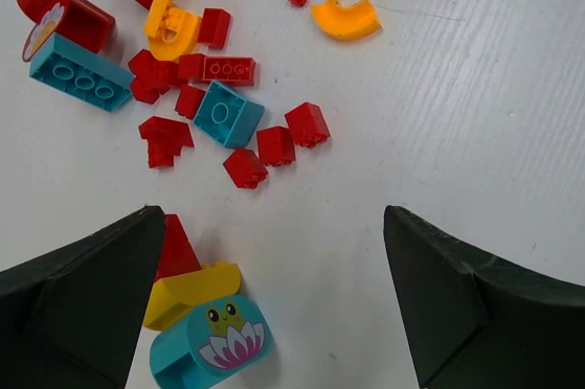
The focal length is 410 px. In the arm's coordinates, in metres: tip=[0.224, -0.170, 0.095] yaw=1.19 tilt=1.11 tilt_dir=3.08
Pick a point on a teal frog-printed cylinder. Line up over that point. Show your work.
Teal frog-printed cylinder: pixel (210, 343)
Where the gripper would land: (359, 216)
Offset right in the image: about -0.061 m
Offset up in the image: about -0.062 m
Image right, in the arm's axes = (cos(yaw), sin(yaw)) = (cos(1.19), sin(1.19)) = (0.372, 0.928)
Image up, in the arm's axes = (-sin(yaw), cos(yaw)) = (-0.928, 0.372)
Move = offset right * image right + offset up * image up = -0.061 * (0.372, 0.928) + (-0.062) * (-0.928, 0.372) = (0.035, -0.080) m
Goal = tip + move = (0.224, -0.170) + (0.035, -0.080) = (0.259, -0.250) m
Length of the move = sqrt(0.035^2 + (-0.080)^2) = 0.087 m
Lined up before the move (within 0.02 m)? 0.087 >= 0.02, so no
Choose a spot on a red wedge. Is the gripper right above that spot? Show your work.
Red wedge: pixel (175, 247)
Where the gripper would land: (359, 216)
Offset right in the image: about -0.091 m
Offset up in the image: about -0.016 m
Image right, in the arm's axes = (cos(yaw), sin(yaw)) = (cos(1.19), sin(1.19)) = (0.372, 0.928)
Image up, in the arm's axes = (-sin(yaw), cos(yaw)) = (-0.928, 0.372)
Move = offset right * image right + offset up * image up = -0.091 * (0.372, 0.928) + (-0.016) * (-0.928, 0.372) = (-0.019, -0.090) m
Goal = tip + move = (0.224, -0.170) + (-0.019, -0.090) = (0.205, -0.260) m
Length of the move = sqrt((-0.019)^2 + (-0.090)^2) = 0.092 m
Lined up (within 0.02 m)? 0.092 >= 0.02, so no
